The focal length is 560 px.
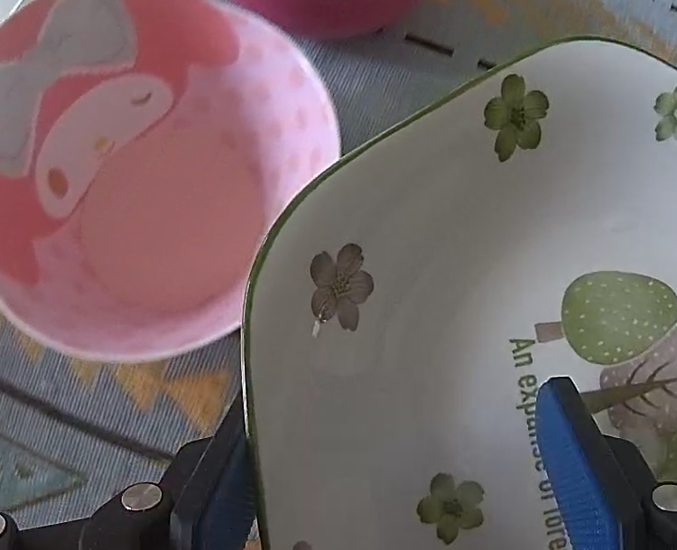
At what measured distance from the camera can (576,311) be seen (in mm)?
133

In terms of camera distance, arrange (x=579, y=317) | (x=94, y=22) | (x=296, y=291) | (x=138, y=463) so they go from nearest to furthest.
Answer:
(x=296, y=291) < (x=579, y=317) < (x=94, y=22) < (x=138, y=463)

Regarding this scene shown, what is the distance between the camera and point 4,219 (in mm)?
174

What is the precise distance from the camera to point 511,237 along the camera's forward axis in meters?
0.134

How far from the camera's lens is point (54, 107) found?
193 mm

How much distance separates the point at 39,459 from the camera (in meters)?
0.198

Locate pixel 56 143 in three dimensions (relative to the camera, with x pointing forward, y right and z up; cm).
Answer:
(20.0, -11.6, 5.1)

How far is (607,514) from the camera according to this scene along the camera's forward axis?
6.9cm

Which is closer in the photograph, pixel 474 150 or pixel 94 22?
pixel 474 150

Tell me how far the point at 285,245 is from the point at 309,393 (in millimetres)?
30

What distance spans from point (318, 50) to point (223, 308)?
0.143 metres

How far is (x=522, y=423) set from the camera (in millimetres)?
126

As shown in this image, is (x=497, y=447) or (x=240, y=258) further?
(x=240, y=258)

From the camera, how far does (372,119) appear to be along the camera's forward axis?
251mm

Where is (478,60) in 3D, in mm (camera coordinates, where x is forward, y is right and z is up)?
(267, 72, 112)

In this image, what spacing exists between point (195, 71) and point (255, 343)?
0.496 feet

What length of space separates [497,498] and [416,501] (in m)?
0.020

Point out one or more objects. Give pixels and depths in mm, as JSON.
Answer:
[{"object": "pink cartoon bowl", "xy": [141, 166], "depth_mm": 229}, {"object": "square white floral plate", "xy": [459, 275], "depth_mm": 131}]
